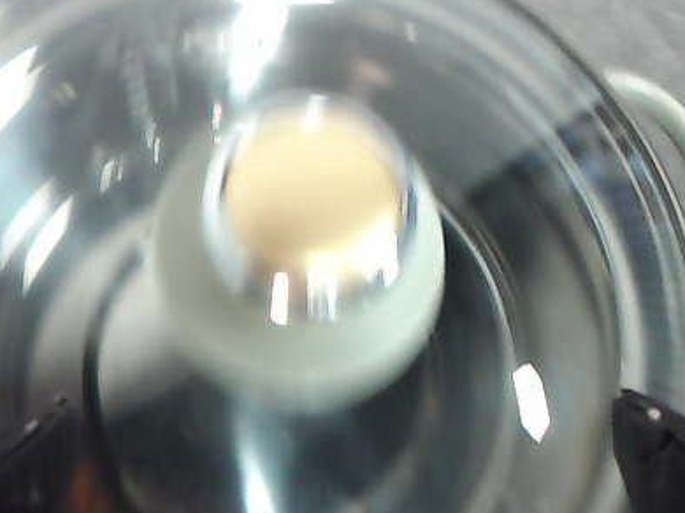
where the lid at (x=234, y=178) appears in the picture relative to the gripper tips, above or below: Above.
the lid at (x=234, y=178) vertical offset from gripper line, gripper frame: Up 27 mm.
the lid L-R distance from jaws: Left 25 mm.
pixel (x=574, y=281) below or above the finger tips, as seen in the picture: Above.
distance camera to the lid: 176 mm.
